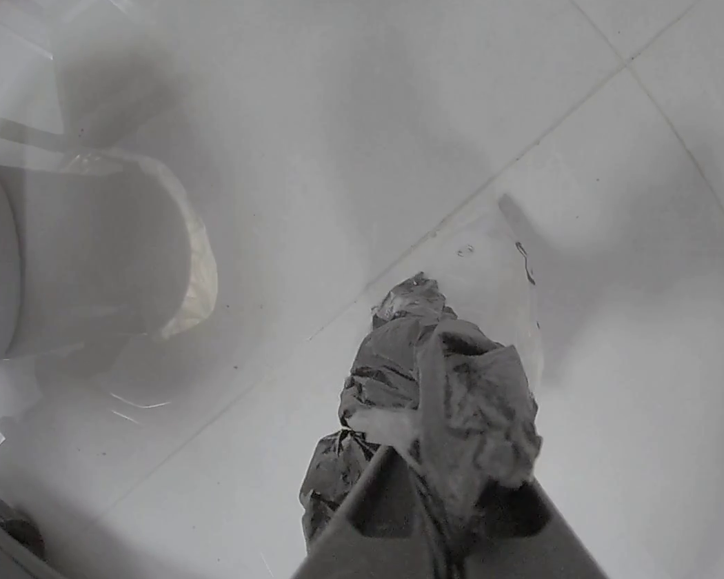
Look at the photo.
Along the viewing direction, how far away is the surface at (216, 49)? Reply in plain English.
=> Around 8.3 inches.
Along the viewing direction, how far away is the surface at (288, 173)? Reply in plain English.
=> Around 8.6 inches.
Along the viewing direction, how far away is the surface at (195, 475)? Reply in plain English.
=> Around 10.1 inches.
Along the viewing direction, how far away is the surface at (525, 258)? Reply in plain English.
=> Around 8.5 inches.
